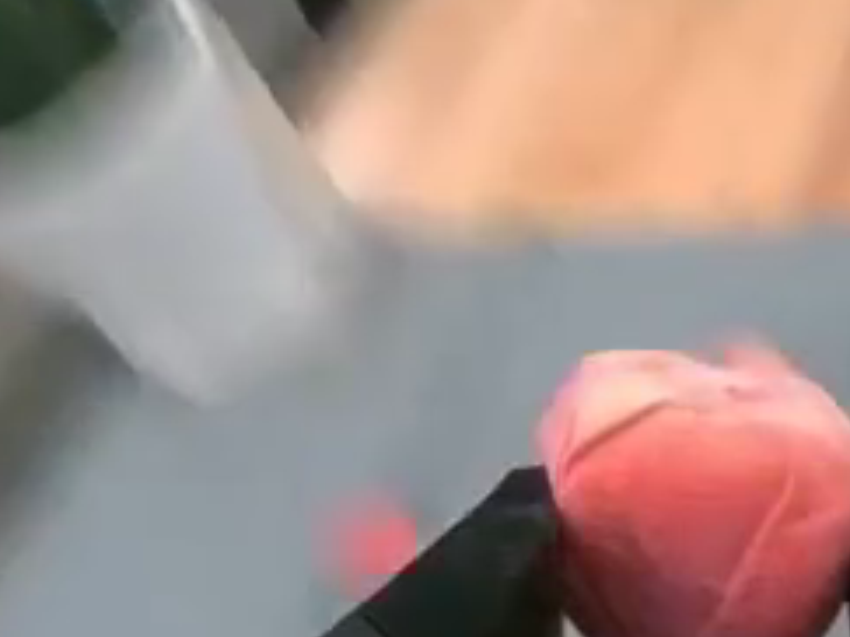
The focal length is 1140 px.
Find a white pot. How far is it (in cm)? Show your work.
Position in the image: (152, 208)
Edges: (12, 278), (273, 101)
Size in the image = √((273 - 12)² + (278 - 101)²) = 315 px
Real size ≈ 13.1 cm
Distance from the camera = focal length × real size / size in the image = 1140 × 13.1 / 315 = 47.4 cm
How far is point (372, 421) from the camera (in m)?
0.457
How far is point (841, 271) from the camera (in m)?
0.422
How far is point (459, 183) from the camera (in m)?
0.540
